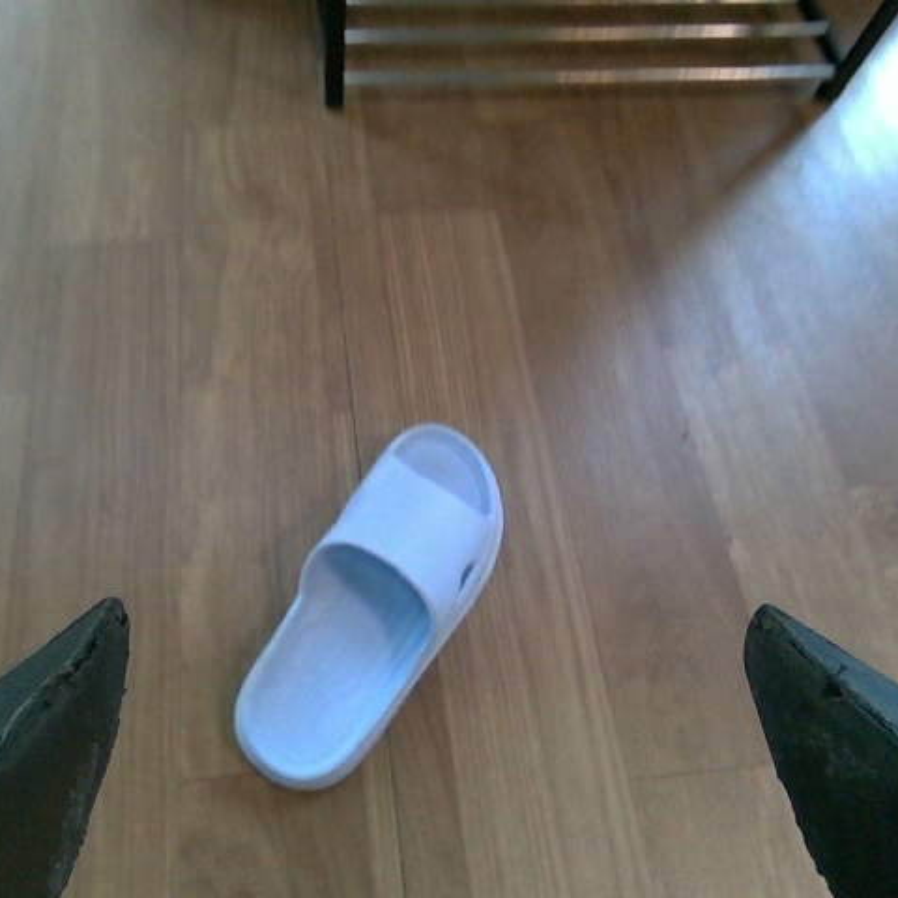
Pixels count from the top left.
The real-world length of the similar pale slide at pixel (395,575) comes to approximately 25.2 centimetres.
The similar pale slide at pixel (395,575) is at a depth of 49.3 centimetres.
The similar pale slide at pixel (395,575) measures 10.1 centimetres across.
